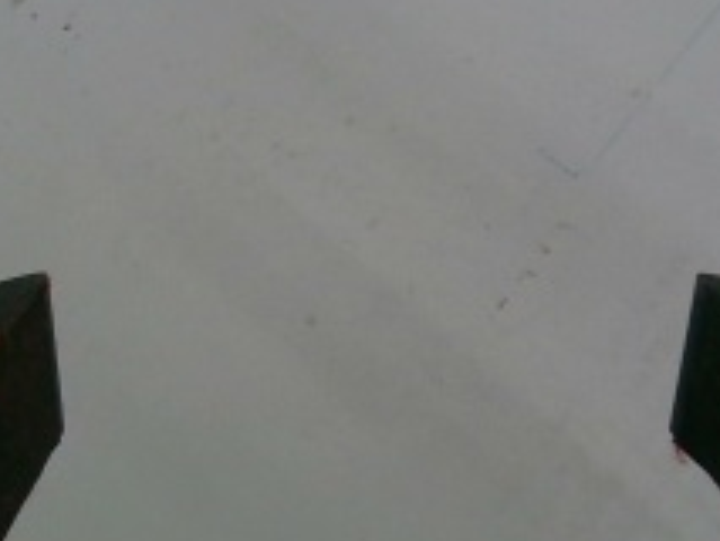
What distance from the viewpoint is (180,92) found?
0.258 meters

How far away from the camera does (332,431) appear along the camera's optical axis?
0.235 meters

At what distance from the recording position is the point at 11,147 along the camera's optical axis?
0.841ft

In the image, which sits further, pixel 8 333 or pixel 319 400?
pixel 319 400

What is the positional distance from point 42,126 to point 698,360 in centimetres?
23.4

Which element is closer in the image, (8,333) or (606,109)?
(8,333)

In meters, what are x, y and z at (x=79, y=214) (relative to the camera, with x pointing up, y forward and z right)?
(0.020, 0.251, -0.099)

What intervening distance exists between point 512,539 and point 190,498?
101 mm

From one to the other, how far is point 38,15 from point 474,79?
0.163 metres

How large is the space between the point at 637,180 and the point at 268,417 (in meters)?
0.142

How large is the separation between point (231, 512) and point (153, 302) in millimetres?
73

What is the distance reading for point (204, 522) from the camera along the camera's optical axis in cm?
23.1

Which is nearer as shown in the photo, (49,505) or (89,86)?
(49,505)

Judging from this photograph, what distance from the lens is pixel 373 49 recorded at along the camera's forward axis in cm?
25.8

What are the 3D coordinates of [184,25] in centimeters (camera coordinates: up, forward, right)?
(8.9, 26.3, -6.4)

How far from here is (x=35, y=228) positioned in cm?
25.1

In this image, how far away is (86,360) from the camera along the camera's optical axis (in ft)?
0.793

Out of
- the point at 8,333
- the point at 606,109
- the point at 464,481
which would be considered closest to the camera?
the point at 8,333

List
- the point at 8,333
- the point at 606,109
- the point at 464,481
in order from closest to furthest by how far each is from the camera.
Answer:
1. the point at 8,333
2. the point at 464,481
3. the point at 606,109

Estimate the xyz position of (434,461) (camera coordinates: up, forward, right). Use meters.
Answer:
(-0.060, 0.232, 0.023)

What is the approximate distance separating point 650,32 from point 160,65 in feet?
0.557

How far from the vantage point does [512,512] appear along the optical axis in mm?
229

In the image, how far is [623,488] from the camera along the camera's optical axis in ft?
0.752
